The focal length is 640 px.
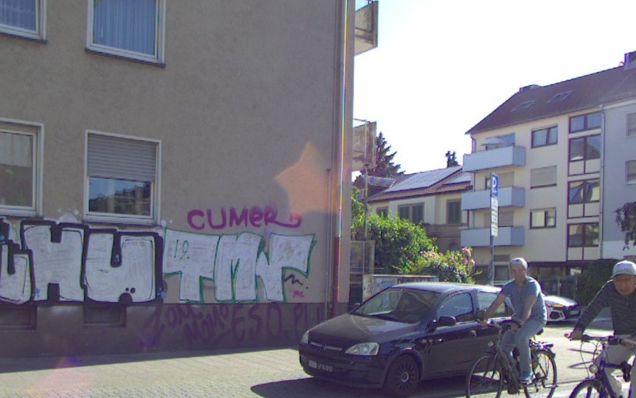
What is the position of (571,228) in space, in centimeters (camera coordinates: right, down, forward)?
(1700, 208, 4705)

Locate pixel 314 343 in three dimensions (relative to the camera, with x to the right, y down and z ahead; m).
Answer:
(-0.06, 1.88, 8.66)

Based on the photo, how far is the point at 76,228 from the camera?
1011 cm

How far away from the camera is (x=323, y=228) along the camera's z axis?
44.0 feet

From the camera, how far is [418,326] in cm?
876

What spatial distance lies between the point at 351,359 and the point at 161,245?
4.53 metres

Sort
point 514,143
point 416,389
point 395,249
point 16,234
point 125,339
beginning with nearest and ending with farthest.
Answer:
1. point 416,389
2. point 16,234
3. point 125,339
4. point 395,249
5. point 514,143

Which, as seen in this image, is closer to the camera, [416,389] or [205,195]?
[416,389]

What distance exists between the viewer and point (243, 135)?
12.4 meters

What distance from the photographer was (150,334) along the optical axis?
10.9m

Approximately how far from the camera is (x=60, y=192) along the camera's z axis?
32.9 feet

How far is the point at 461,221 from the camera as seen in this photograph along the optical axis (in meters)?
52.7

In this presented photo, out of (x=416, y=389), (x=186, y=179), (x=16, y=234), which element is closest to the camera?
(x=416, y=389)

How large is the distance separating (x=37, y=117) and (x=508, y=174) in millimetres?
43922

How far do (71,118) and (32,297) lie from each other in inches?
113

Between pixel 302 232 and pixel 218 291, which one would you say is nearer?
pixel 218 291

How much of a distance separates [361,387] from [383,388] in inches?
13.2

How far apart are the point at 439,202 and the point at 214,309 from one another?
4433cm

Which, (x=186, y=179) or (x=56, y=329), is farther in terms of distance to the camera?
(x=186, y=179)

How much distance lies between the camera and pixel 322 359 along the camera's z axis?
839 cm

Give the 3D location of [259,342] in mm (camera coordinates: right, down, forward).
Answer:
(-1138, 2696, 12347)

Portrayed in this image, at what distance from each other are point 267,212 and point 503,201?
130 ft

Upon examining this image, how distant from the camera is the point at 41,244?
385 inches
